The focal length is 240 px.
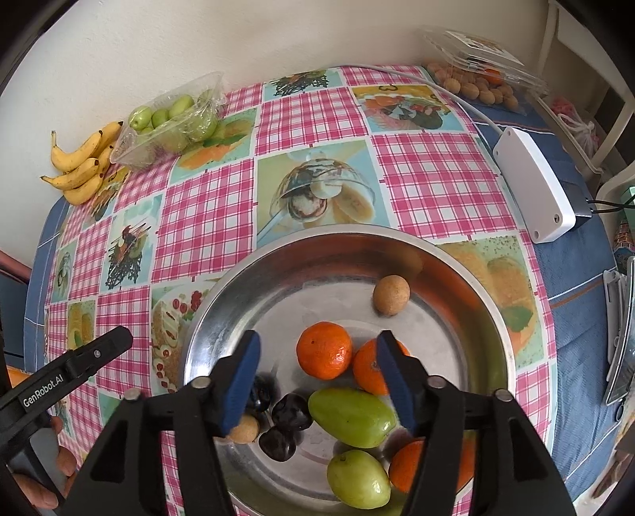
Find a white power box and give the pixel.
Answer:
[536,187]

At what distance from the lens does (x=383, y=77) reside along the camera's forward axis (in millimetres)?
257

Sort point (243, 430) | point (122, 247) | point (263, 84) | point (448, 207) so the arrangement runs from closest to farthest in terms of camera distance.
point (243, 430) < point (448, 207) < point (122, 247) < point (263, 84)

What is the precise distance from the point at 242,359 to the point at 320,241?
9.8 cm

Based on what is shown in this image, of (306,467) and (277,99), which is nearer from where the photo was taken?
(306,467)

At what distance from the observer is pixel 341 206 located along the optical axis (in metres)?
0.201

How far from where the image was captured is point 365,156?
0.696 feet

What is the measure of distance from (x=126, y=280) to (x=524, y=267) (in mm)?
411

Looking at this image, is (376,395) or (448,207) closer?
(376,395)

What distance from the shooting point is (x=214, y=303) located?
0.160 metres

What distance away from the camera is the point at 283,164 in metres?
0.225

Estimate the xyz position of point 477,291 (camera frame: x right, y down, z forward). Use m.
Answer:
(0.102, 0.012, 0.131)

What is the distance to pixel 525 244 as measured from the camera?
0.529ft

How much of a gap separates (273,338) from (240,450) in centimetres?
9.8

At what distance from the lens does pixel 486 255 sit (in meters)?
0.166

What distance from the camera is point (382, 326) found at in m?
0.166

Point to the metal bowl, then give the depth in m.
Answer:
(453, 265), 0.139 m

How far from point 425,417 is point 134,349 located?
10.46 inches

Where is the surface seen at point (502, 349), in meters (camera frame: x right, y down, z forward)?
(0.119, 0.049, 0.117)

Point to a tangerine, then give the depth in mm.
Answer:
[324, 349], 139 mm
